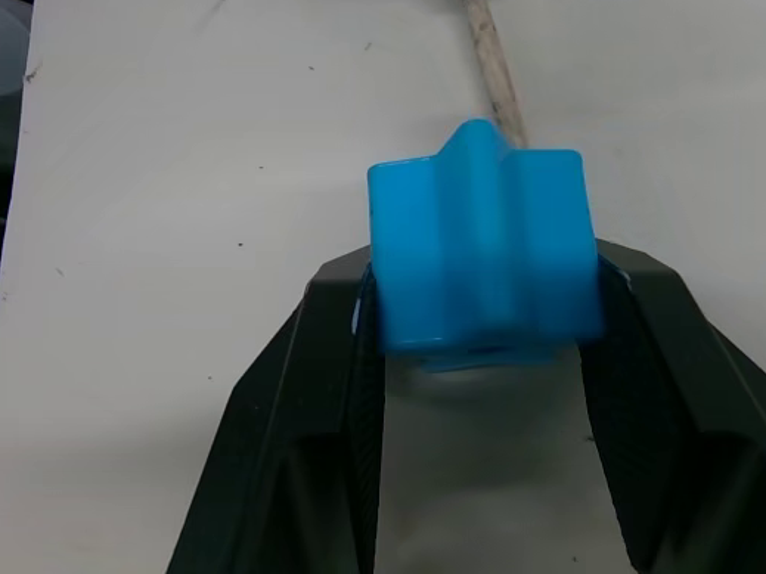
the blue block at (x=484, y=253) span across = 1.2 in
